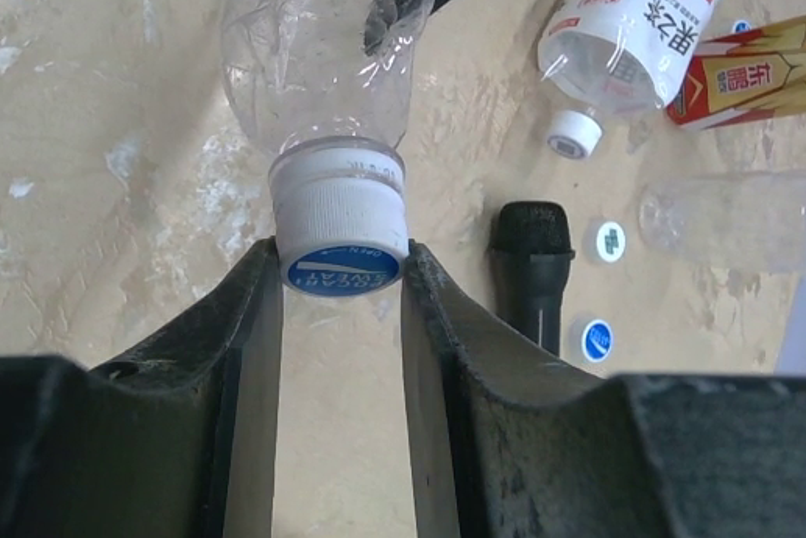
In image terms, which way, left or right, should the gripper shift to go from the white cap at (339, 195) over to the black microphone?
right
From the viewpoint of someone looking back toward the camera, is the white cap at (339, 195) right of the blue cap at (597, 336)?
yes
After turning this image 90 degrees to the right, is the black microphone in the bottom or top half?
bottom
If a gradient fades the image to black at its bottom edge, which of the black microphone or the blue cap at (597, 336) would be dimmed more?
the blue cap
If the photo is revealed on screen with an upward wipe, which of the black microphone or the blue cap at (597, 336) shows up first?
the blue cap
